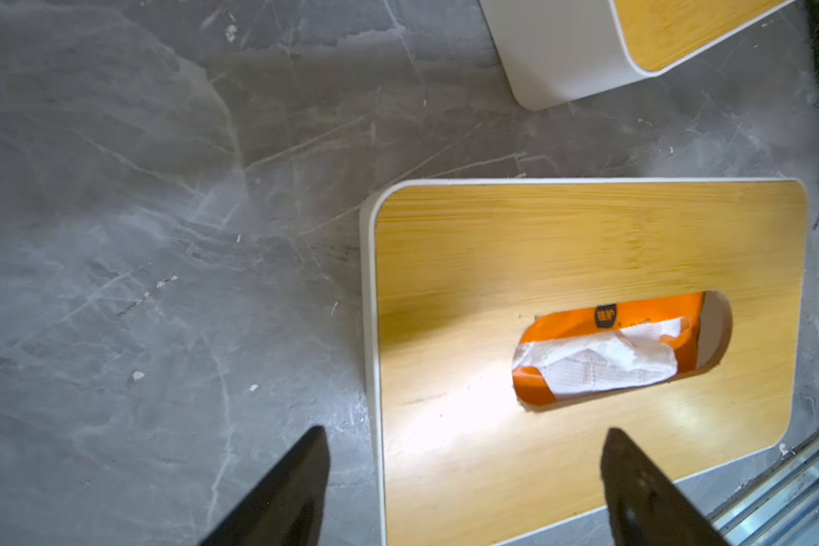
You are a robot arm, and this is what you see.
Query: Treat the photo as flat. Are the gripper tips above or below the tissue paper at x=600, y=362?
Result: The gripper tips appear below the tissue paper at x=600, y=362 in the photo.
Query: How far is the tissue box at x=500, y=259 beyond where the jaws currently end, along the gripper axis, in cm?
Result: It's 5.0 centimeters.
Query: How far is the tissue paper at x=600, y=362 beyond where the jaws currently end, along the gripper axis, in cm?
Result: It's 4.9 centimeters.
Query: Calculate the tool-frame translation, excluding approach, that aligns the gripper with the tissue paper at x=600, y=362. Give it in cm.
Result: It's 5.6 centimeters right and 2.1 centimeters down.
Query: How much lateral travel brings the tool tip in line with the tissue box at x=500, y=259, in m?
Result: Estimate: 0.014 meters right.
